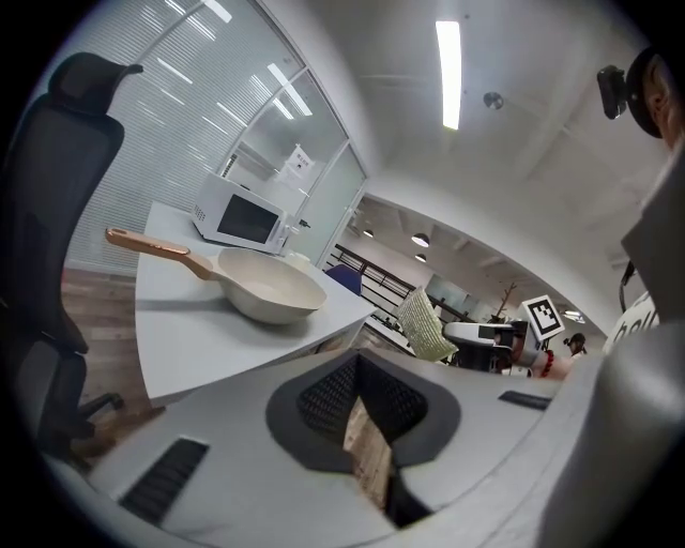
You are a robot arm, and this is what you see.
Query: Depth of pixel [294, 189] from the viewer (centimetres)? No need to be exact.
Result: Around 179 cm.
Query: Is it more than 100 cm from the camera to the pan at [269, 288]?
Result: Nope.
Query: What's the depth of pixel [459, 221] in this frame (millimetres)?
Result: Around 2271 mm.
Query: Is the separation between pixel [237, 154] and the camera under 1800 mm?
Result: Yep.
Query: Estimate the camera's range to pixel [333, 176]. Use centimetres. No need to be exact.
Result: Around 216 cm.
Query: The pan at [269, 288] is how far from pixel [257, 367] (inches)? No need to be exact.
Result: Around 13 in.
